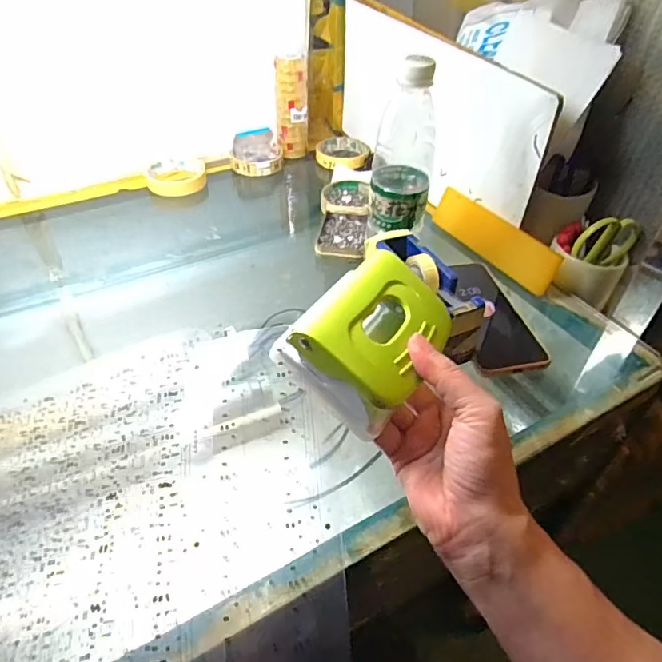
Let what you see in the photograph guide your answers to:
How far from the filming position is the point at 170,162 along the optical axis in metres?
0.769

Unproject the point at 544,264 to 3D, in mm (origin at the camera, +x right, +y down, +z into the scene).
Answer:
(240, -75, 562)

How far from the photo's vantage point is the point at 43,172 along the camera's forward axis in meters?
0.695

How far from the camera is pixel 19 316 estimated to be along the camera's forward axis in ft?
2.663

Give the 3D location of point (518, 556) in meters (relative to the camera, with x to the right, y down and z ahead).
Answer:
(0.098, 0.118, 0.262)

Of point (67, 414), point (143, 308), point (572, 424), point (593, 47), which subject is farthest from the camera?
point (143, 308)

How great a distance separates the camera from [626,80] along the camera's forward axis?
22.02 inches

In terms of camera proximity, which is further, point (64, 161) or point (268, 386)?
point (64, 161)

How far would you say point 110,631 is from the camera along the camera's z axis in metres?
0.237

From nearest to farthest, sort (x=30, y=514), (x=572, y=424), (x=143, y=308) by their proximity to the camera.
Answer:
(x=30, y=514) → (x=572, y=424) → (x=143, y=308)

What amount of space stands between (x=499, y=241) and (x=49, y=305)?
694 mm

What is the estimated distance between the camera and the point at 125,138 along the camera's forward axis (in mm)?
748

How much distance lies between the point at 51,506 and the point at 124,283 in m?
0.644

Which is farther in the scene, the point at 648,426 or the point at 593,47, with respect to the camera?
the point at 648,426

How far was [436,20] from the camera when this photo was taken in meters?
0.835

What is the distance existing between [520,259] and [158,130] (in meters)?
0.571

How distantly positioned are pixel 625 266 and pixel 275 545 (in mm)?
523

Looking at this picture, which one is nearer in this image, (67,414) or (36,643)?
(36,643)

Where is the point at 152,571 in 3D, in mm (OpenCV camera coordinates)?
(-88, 118, 246)

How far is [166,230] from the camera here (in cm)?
86.6

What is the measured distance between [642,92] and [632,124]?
0.108ft

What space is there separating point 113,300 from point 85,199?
174 millimetres

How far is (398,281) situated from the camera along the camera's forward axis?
0.313m
